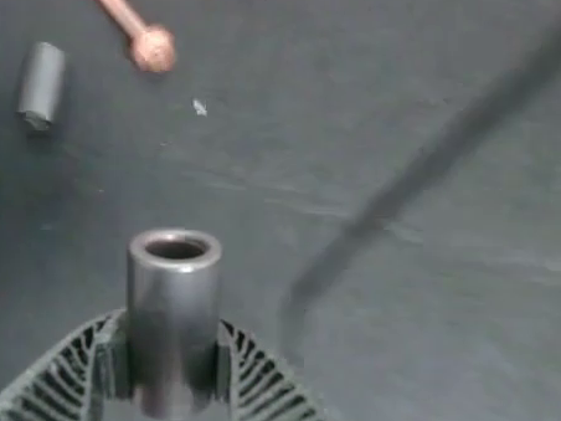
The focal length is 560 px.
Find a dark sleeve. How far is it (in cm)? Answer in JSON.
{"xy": [175, 280], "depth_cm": 10.8}
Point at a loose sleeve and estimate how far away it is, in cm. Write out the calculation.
Location: (42, 87)
Endpoints: (33, 129), (50, 43)
Size in the image = sqrt((50 - 33)^2 + (129 - 43)^2) = 88 px
Physical size ≈ 4.0 cm
Distance = focal length * physical size / size in the image = 560 * 4.0 / 88 = 25.5 cm
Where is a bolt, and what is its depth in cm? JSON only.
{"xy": [121, 11], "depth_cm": 26.9}
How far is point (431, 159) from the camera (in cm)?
25.9
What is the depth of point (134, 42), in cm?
26.5
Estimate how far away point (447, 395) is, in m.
0.239
